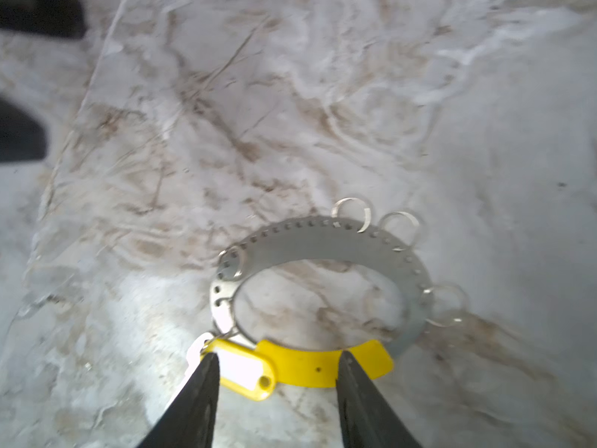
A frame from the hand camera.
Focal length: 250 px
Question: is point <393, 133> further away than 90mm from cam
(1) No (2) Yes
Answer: (2)

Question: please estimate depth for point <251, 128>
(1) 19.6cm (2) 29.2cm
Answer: (1)

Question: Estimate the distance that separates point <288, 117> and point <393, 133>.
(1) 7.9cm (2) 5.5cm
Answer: (1)

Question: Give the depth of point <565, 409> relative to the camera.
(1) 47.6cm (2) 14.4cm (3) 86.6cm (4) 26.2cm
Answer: (2)

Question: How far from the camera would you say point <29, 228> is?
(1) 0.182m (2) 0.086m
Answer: (1)

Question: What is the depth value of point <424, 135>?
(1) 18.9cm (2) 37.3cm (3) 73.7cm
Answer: (1)

